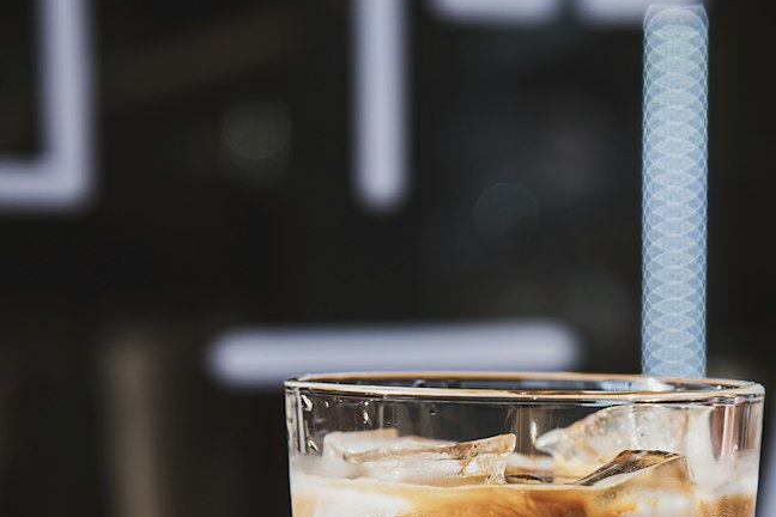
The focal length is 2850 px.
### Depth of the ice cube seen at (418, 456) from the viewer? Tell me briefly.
485 mm, roughly.

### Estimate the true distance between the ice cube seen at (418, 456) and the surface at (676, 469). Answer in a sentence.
It comes to 44 mm.

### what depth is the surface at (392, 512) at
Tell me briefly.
Estimated at 481 mm.

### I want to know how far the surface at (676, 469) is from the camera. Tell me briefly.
482 mm.

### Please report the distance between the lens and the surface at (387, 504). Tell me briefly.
Around 482 mm.

